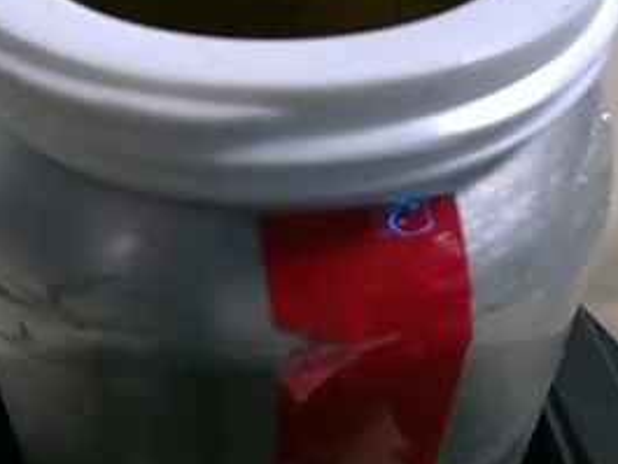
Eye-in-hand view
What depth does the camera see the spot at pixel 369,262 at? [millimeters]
roughly 61 millimeters
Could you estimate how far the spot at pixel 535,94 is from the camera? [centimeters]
roughly 6.0 centimeters
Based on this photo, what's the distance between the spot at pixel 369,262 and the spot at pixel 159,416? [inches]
roughly 0.7 inches
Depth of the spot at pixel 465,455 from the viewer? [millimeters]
roughly 74 millimeters
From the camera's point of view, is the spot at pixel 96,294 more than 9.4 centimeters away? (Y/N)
N
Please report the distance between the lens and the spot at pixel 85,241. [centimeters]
roughly 6.0 centimeters
